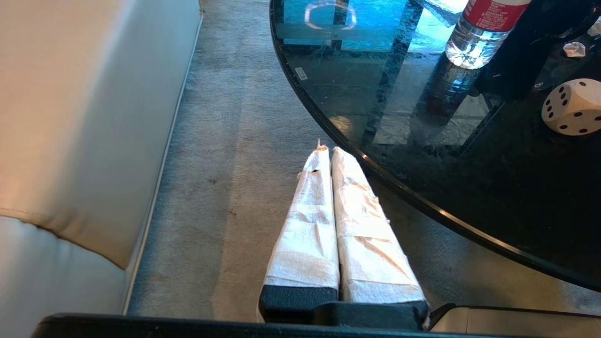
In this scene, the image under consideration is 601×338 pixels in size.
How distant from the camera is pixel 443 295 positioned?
2.224ft

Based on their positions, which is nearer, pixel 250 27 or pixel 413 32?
pixel 413 32

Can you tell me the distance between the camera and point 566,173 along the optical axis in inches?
13.40

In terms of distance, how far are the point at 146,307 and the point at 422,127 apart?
25.57 inches

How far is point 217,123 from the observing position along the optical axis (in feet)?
2.99

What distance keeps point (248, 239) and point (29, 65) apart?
50.5 cm

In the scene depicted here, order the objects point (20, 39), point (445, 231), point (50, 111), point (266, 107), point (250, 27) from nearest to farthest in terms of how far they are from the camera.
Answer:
point (50, 111) → point (20, 39) → point (445, 231) → point (266, 107) → point (250, 27)

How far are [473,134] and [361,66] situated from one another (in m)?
0.17

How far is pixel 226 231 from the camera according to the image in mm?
740

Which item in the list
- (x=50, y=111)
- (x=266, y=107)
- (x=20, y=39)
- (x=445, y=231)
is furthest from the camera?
(x=266, y=107)

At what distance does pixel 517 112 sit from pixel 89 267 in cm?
60.6

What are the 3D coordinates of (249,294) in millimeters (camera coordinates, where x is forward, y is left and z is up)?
(668, 113, -264)

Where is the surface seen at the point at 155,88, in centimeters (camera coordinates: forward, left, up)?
(58.6, 28.1, 16.6)

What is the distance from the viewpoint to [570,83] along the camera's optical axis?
0.35 metres

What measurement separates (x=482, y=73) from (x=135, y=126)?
55.0 centimetres

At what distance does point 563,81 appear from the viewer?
0.42 m

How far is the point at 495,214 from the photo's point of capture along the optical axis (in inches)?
12.17

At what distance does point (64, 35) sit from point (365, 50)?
440mm

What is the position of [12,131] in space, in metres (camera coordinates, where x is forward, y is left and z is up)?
(0.358, 0.341, 0.051)

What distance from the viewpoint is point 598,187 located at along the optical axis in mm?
332

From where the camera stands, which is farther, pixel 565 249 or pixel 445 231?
pixel 445 231

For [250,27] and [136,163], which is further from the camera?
[250,27]

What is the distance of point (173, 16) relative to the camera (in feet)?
2.23
